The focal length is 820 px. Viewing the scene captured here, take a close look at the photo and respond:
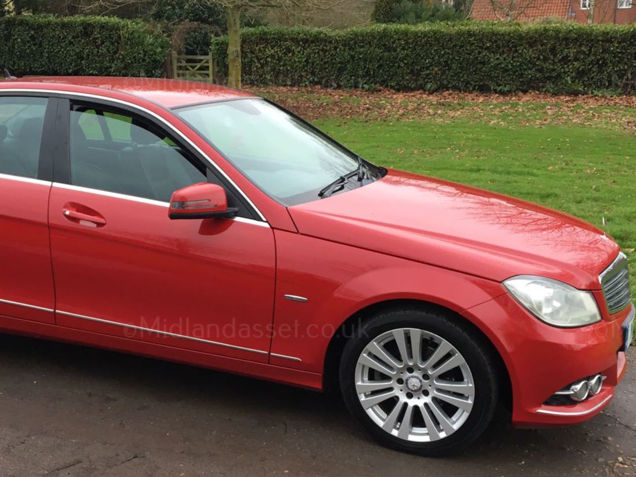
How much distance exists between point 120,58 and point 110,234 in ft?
78.6

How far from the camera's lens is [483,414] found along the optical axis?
3.77m

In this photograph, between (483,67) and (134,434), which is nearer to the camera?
(134,434)

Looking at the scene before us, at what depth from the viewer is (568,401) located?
3.77 m

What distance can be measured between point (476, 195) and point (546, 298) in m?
1.25

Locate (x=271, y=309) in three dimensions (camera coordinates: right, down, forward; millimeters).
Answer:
(-230, 348, 3992)

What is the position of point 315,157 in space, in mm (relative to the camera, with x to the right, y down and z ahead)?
(-16, -487, 4974)

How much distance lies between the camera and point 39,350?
513 centimetres

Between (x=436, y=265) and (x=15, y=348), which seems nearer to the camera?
(x=436, y=265)

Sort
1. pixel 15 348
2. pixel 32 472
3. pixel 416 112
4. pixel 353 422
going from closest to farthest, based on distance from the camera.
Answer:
pixel 32 472 < pixel 353 422 < pixel 15 348 < pixel 416 112

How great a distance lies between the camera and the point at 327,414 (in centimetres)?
436

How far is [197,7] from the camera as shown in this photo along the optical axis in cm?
2771

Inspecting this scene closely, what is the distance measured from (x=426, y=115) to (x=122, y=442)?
54.4 ft

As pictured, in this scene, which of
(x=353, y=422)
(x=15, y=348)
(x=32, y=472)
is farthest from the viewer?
(x=15, y=348)

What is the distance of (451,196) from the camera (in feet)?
15.5

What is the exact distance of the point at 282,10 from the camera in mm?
21278

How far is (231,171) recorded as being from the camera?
4.18 m

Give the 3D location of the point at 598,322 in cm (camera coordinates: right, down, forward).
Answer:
(128, 39, 387)

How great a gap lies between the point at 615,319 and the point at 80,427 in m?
2.68

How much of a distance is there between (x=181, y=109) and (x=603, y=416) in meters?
2.81

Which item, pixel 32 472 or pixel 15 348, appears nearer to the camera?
pixel 32 472

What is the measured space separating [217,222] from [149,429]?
43.6 inches

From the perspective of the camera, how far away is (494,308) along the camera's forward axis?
370 cm
